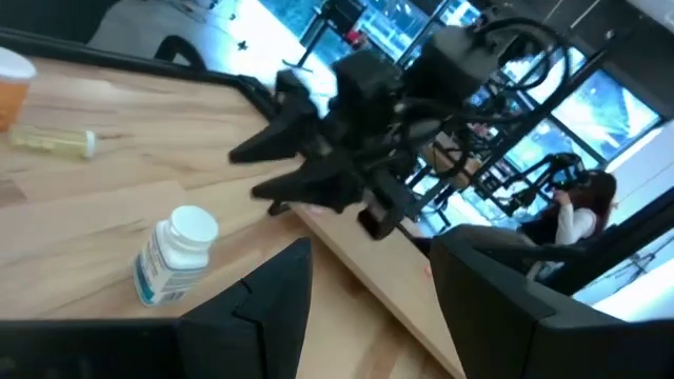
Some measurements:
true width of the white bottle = 52 millimeters
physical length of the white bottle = 95 millimeters
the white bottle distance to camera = 266 millimeters
